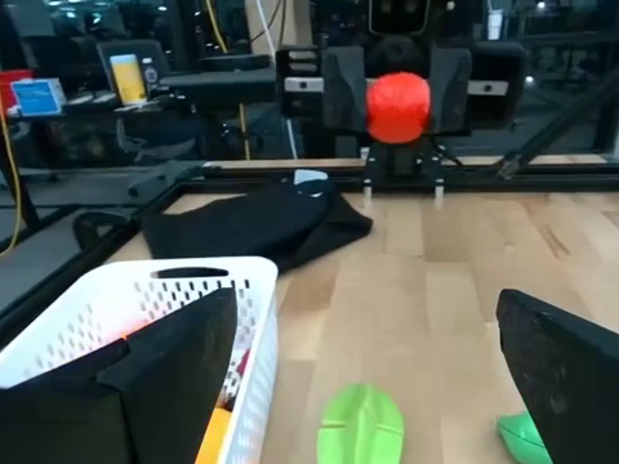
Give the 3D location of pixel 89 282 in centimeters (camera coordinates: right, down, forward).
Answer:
(-16.4, 3.8, 31.9)

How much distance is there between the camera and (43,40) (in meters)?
3.47

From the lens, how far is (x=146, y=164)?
10.945 feet

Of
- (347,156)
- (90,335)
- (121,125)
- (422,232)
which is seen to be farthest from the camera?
(121,125)

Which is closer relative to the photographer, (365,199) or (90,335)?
(90,335)

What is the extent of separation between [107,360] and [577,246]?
516 millimetres

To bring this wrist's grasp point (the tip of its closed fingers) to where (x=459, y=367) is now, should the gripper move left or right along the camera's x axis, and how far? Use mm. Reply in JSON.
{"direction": "right", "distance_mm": 101}

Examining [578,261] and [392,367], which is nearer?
[392,367]

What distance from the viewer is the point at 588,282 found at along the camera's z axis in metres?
0.40

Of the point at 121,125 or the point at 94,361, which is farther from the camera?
the point at 121,125

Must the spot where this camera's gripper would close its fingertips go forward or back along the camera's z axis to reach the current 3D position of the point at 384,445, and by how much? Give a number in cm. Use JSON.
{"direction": "forward", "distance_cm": 11.7}

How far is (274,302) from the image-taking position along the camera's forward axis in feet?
0.95

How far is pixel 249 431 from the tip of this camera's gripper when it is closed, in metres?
0.15

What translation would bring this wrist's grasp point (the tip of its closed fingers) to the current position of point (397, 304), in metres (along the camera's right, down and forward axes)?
(0.069, 0.050, 0.286)

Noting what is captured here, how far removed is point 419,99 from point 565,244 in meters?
0.33

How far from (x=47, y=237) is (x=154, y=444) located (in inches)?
116.54

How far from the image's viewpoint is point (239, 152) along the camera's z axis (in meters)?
2.58

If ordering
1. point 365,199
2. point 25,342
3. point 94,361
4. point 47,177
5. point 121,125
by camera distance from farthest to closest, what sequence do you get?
point 47,177, point 121,125, point 365,199, point 25,342, point 94,361

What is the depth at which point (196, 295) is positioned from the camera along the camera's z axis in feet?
1.10

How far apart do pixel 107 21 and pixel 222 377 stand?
4.07m

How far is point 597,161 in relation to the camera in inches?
25.78

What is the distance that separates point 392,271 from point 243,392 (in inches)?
10.87

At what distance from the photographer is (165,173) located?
3.33m

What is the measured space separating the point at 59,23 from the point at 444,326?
4.13 m

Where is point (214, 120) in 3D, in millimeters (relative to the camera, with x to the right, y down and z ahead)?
(-563, -667, 2536)

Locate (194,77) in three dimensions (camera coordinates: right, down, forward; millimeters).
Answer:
(-280, -377, 1037)

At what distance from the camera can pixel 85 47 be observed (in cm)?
345.6
